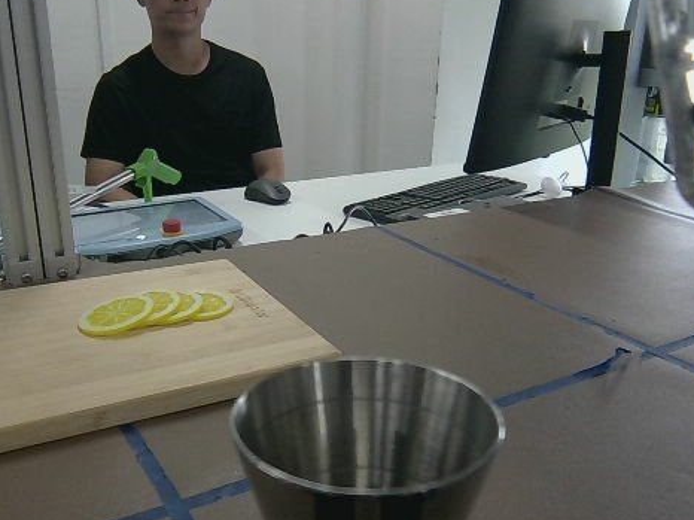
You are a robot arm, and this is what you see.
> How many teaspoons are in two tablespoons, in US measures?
six teaspoons
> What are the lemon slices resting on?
a wooden cutting board
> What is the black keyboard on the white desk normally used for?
typing on a computer
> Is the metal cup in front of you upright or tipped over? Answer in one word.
upright
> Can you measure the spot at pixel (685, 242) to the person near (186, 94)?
125.1 cm.
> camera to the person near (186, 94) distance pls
172.6 cm.
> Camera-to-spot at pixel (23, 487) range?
36.7 cm.
